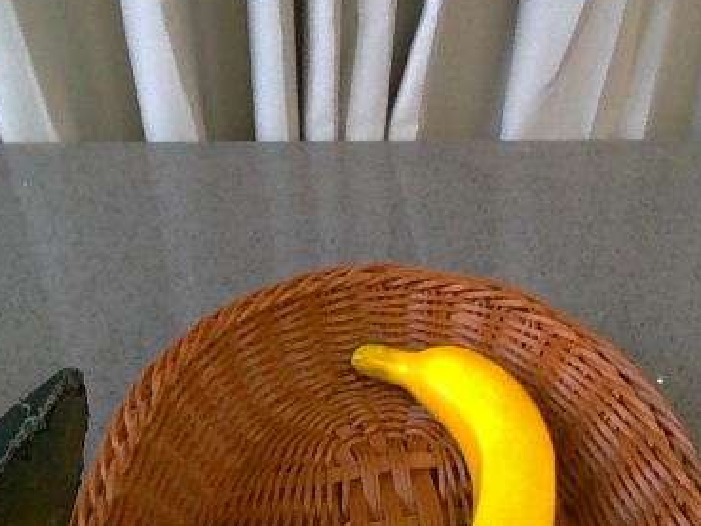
<question>How far does the camera sit from pixel column 568, row 211? (Unit: mm) Return JSON.</question>
<answer>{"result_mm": 567}</answer>
<question>From where this photo was taken, how far away is pixel column 563, row 131? (Unit: mm) Return JSON.</question>
<answer>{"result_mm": 650}</answer>
<question>Report the depth value at pixel column 181, row 468. (Unit: mm) Return JSON.</question>
<answer>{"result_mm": 335}</answer>
<question>From this vantage point, how far off is pixel column 152, row 485? (Unit: mm) Return JSON.</question>
<answer>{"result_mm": 315}</answer>
<question>Please report the distance between the lens and pixel column 8, row 477. (Unit: mm) Return JSON.</question>
<answer>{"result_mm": 78}</answer>
<question>I'd like the distance from the camera to pixel column 403, row 171. (Unit: mm) Return JSON.</question>
<answer>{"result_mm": 619}</answer>
<question>What is the direct line distance between pixel column 403, row 171 and pixel column 8, row 477? (Unit: mm) Return JSON.</question>
<answer>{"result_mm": 555}</answer>
